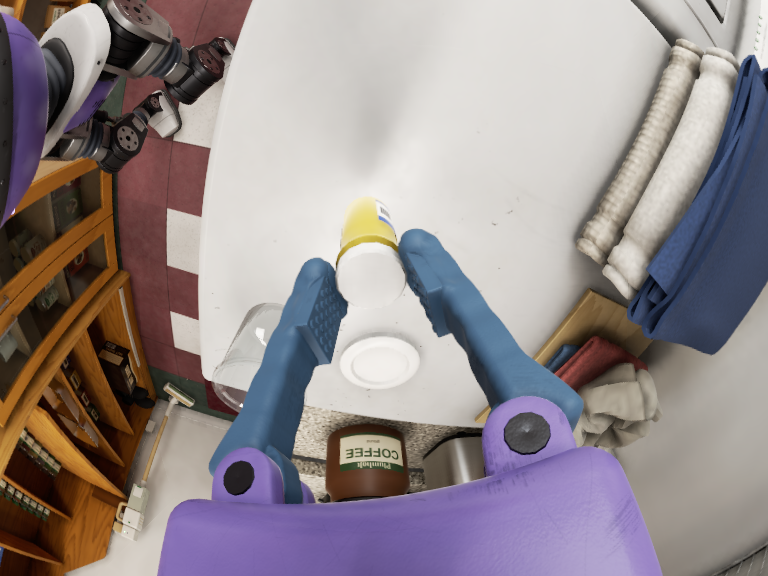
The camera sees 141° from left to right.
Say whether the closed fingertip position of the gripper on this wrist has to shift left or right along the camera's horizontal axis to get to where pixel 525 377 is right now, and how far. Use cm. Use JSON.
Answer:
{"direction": "right", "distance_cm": 3.7}

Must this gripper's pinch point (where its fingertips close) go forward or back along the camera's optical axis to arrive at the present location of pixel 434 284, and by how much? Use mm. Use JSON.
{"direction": "back", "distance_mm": 37}

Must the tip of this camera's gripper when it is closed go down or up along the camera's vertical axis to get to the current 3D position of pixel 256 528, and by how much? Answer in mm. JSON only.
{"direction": "down", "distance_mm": 46}

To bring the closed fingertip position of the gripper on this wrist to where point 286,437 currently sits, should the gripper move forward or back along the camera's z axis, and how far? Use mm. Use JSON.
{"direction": "back", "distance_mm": 55}

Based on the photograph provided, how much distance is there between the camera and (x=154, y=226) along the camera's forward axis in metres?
1.14

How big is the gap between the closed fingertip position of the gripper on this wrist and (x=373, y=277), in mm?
9

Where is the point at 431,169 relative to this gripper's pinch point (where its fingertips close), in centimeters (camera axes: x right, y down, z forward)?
(4.3, -8.7, 9.5)

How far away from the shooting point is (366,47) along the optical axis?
0.567 feet

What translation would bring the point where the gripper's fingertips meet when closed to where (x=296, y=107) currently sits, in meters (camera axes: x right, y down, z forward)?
(-0.059, -0.125, 0.060)

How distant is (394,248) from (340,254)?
2.3 centimetres

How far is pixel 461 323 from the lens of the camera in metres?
0.09

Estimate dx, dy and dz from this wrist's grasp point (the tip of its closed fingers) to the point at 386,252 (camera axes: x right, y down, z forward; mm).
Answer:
(6, -7, -14)

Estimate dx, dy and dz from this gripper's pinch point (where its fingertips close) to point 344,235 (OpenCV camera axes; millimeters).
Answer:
(-14, -19, 12)

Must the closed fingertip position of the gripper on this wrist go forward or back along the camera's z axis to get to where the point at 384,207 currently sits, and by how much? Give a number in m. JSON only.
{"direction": "forward", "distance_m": 0.035}

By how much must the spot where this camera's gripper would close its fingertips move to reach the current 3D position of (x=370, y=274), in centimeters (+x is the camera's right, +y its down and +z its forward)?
(0.0, 0.1, -1.0)

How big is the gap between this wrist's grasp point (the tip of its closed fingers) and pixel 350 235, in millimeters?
22

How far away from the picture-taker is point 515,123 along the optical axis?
209mm

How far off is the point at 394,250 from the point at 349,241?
0.02m

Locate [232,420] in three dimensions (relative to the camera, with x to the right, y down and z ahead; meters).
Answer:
(-1.164, 1.018, 2.046)

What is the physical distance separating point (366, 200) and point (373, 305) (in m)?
0.07
